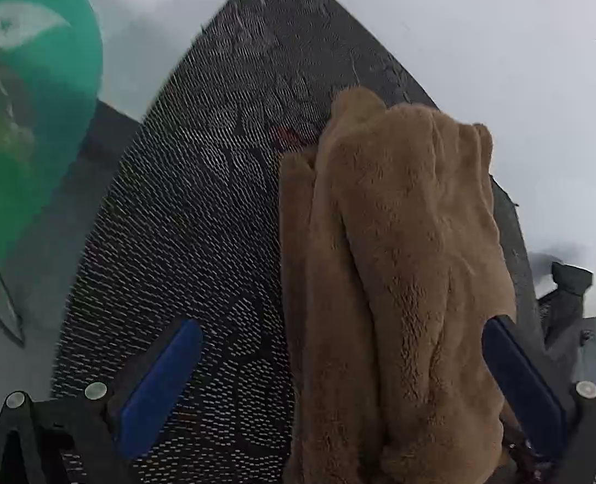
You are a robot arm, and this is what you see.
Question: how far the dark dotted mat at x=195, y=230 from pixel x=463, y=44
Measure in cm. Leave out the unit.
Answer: 44.0

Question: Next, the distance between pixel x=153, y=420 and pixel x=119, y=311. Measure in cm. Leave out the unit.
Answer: 5.8

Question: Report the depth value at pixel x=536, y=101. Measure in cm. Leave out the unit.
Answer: 42.1

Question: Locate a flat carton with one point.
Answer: No flat carton in this image

